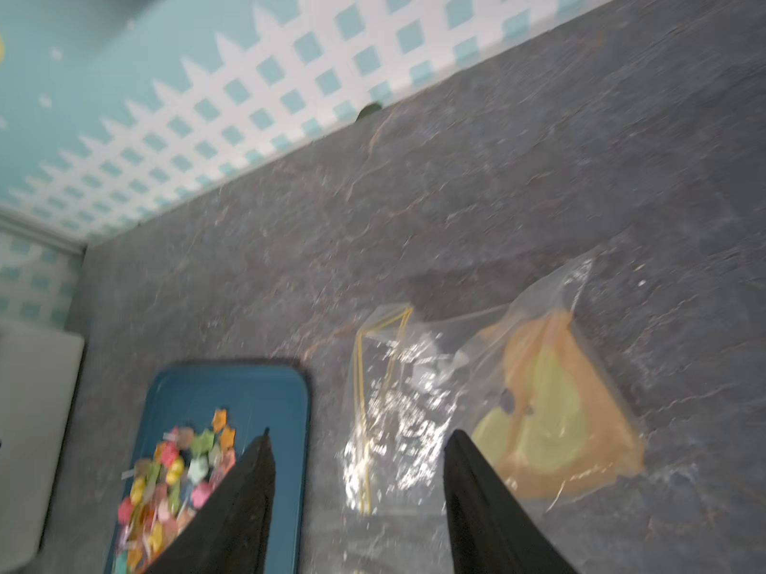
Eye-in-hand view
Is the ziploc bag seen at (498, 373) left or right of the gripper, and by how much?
right by 122 millimetres
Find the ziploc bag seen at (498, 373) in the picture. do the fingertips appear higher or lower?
lower
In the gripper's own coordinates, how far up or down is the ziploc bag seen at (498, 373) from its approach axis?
down by 105 millimetres
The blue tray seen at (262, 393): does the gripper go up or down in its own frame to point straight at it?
down
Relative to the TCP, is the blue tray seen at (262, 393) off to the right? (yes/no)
no
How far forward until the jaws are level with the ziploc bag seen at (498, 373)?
about 152 millimetres
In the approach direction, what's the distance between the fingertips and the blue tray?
about 217 millimetres
